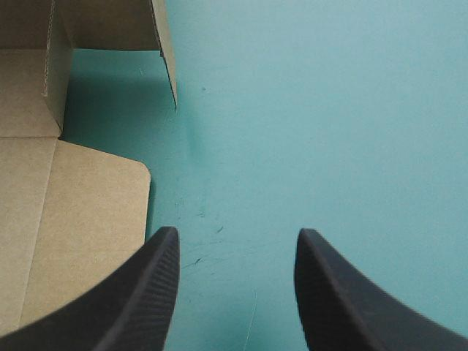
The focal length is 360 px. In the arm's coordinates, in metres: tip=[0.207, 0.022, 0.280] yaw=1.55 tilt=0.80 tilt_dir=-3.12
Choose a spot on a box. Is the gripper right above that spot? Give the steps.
Box: pixel (73, 219)
Going straight down, the gripper lands at: (242, 298)
Offset right in the image ≈ -0.150 m
Offset up in the image ≈ 0.062 m
Image right, in the arm's axes = (cos(yaw), sin(yaw)) = (cos(1.55), sin(1.55)) = (0.021, 1.000)
Image up, in the arm's axes = (-sin(yaw), cos(yaw)) = (-1.000, 0.021)
Move = offset right · image right + offset up · image up = -0.150 · (0.021, 1.000) + 0.062 · (-1.000, 0.021) = (-0.065, -0.149) m
Target = tip + move = (0.207, 0.022) + (-0.065, -0.149) = (0.142, -0.127) m
Length of the move = √((-0.065)² + (-0.149)²) = 0.163 m
Lined up (within 0.02 m)? 0.163 ≥ 0.02, so no
